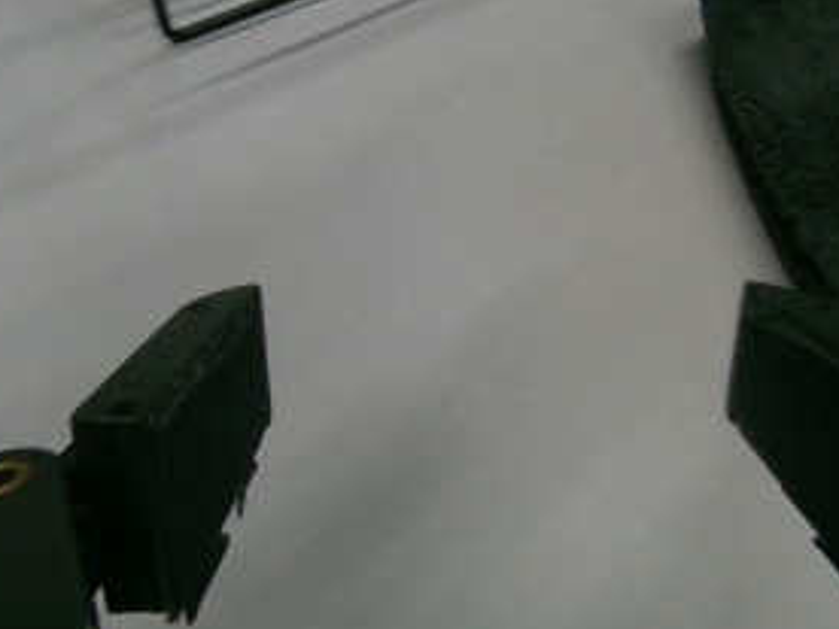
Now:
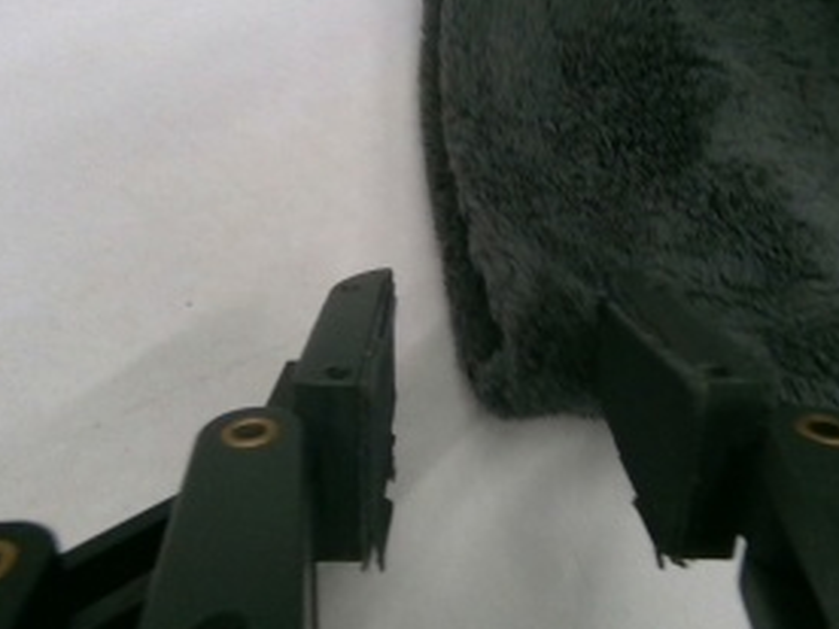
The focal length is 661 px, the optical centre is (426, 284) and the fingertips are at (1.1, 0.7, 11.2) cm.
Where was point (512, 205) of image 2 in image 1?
[822, 147]
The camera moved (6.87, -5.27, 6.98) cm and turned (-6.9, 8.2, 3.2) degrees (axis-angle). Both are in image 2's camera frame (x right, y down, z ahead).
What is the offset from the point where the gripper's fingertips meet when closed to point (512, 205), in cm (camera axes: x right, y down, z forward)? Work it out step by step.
In image 1: (822, 147)
Lens distortion: small
Without the rotation = (822, 147) rotated by (6.9, -8.2, -3.2) degrees = (704, 56)
Parallax in x = 704 − 512 = 192 px
Pixels from centre = 704 − 426 = 278 px
Depth = (focal length × move right − pixels from centre × move ahead) / parallax = (661 × 6.87 − 278 × 6.98) / 192 = (4541.07 − 1940.44) / 192 = 2600.63 / 192 = 13.5 cm
Right of the camera = (x − centre x) × depth / focal length = (512 − 426) × 13.5 / 661 = 1.8 cm
Down from the camera = (y − centre y) × depth / focal length = (205 − 284) × 13.5 / 661 = -1.6 cm
Offset = (right, down, depth) − fingertips = (1.8, -1.6, 13.5) − (1.1, 0.7, 11.2) = (0.7, -2.3, 2.3) cm
Between the fingers? no
